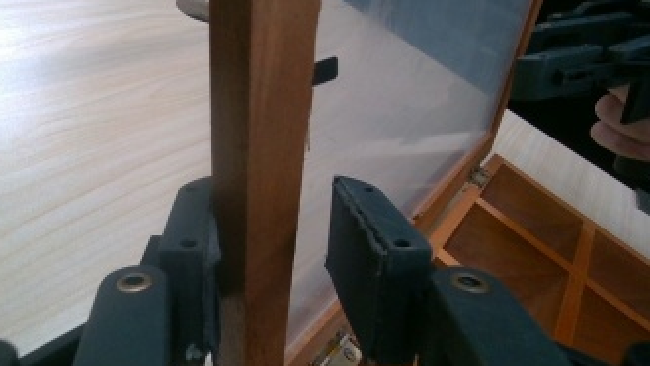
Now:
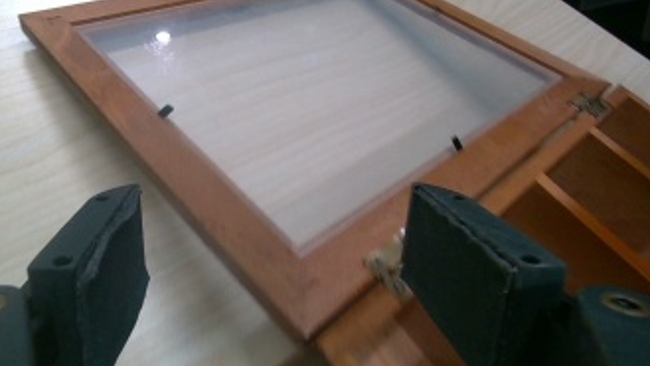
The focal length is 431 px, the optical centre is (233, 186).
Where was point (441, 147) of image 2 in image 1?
hidden
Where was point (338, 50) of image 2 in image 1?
hidden
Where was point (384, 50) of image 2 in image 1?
hidden
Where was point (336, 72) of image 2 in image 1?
hidden
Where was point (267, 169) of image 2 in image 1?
hidden
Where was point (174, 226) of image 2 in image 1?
hidden
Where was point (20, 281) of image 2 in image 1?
out of view
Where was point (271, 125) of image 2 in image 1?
hidden
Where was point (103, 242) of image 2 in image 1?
on the gripper
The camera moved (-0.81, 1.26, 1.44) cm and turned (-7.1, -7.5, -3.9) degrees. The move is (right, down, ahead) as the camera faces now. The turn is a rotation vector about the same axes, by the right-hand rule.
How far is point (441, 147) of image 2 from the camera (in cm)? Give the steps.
Match in image 1: hidden, so can't triangulate
Depth by eye ≈ 25.2 cm
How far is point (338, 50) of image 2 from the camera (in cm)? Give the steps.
Match in image 1: hidden, so can't triangulate
Depth by eye ≈ 28.3 cm
